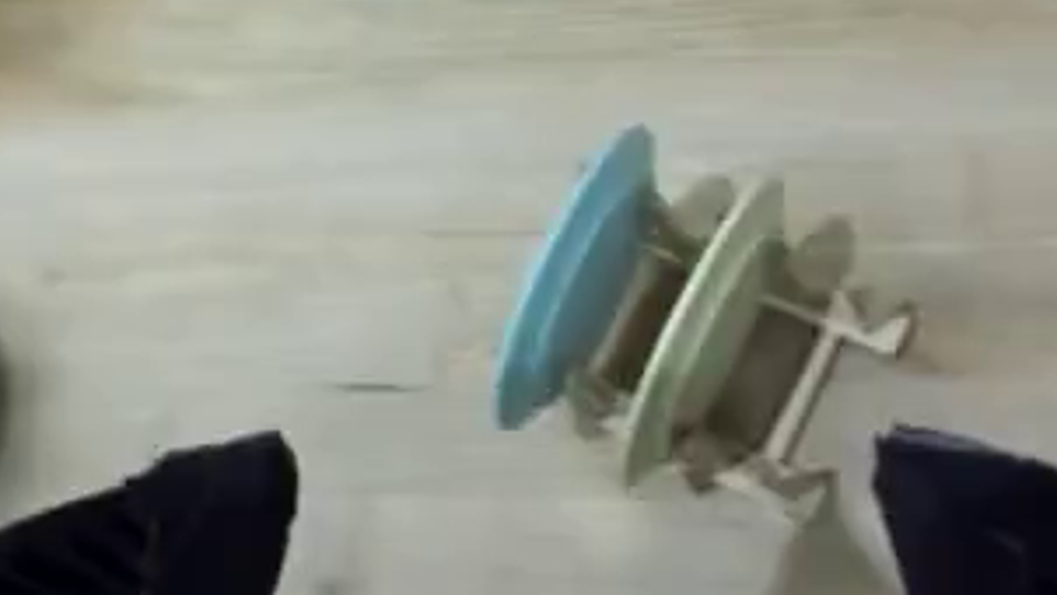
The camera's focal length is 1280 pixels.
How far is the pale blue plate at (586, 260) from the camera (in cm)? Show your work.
True size: about 10.8 cm
Opposite edges: (504, 428), (649, 136)
Size in the image = sqrt((649 - 504)^2 + (428 - 136)^2) = 326 px
Distance = focal length * true size / size in the image = 1280 * 10.8 / 326 = 42.4 cm
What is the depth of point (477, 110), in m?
0.545
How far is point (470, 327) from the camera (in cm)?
52.5
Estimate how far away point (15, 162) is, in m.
0.616
